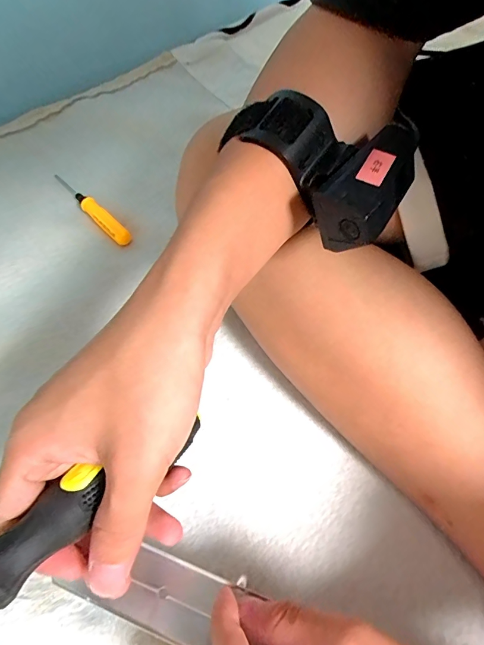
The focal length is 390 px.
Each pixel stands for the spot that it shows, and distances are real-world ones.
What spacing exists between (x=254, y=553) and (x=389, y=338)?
15.9 cm

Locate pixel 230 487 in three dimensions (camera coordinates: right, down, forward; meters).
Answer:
(-0.008, 0.113, 0.268)

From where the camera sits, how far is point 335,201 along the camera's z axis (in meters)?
0.183

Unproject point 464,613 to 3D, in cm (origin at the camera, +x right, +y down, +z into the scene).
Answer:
(12.9, 16.9, 22.7)

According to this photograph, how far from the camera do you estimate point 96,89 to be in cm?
48.1

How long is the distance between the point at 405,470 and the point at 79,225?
1.169ft

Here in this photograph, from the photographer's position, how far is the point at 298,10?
58.8cm

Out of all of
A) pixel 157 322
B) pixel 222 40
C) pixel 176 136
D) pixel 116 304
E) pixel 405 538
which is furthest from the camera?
pixel 222 40

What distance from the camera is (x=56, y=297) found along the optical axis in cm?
35.3

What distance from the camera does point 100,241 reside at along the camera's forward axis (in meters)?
0.379

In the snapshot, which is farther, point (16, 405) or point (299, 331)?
point (16, 405)

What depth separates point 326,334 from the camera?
0.247 meters

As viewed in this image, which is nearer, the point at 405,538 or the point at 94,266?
the point at 405,538

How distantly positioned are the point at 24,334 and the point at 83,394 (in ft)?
0.722

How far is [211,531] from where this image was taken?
25.4 centimetres

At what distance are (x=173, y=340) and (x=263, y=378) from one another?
0.164 metres

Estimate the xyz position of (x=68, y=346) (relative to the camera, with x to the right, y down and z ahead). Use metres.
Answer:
(-0.146, 0.020, 0.329)

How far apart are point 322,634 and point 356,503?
0.103 m

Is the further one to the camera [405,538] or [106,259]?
[106,259]

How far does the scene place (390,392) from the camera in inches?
9.21

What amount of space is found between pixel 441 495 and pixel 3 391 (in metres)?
0.319

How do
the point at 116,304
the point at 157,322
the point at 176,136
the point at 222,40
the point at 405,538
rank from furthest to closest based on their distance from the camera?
1. the point at 222,40
2. the point at 176,136
3. the point at 116,304
4. the point at 405,538
5. the point at 157,322
